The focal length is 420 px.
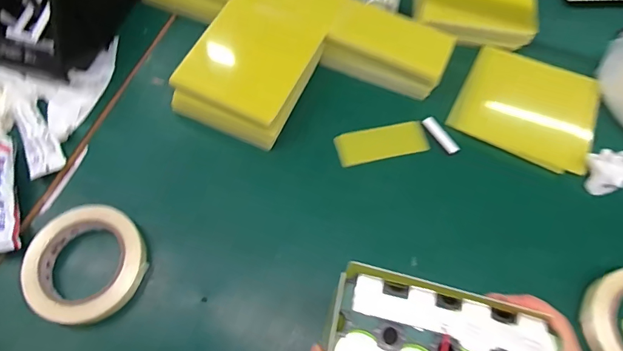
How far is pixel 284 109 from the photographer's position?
479 millimetres

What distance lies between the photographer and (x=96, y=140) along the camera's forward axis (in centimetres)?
49.2

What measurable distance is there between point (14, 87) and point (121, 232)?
259 mm

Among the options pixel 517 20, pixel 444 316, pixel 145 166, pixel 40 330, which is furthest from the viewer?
pixel 517 20

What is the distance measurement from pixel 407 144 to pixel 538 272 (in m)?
0.19

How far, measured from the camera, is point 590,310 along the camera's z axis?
0.41m

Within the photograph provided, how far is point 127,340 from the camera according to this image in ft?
1.30

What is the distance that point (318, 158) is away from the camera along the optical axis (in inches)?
19.29

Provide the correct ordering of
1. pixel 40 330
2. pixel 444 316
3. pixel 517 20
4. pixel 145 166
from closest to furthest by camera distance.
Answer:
pixel 444 316 → pixel 40 330 → pixel 145 166 → pixel 517 20

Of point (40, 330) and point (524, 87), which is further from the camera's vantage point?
point (524, 87)

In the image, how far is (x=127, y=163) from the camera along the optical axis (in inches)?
18.85

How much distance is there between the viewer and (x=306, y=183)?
0.47m

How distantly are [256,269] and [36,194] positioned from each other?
0.851ft

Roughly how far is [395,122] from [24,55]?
452mm

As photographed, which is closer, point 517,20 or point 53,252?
point 53,252

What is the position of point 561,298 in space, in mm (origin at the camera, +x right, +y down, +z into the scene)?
(244, 119, 433)

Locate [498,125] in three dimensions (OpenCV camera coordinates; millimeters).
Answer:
(219, -60, 505)

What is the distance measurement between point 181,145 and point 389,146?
248 mm

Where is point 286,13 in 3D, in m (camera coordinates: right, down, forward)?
(-0.032, -0.199, 0.505)

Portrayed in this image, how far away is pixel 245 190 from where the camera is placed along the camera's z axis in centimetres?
47.0

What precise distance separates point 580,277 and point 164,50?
1.835 ft

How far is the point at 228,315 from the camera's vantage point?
16.18 inches

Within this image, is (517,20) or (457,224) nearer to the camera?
(457,224)
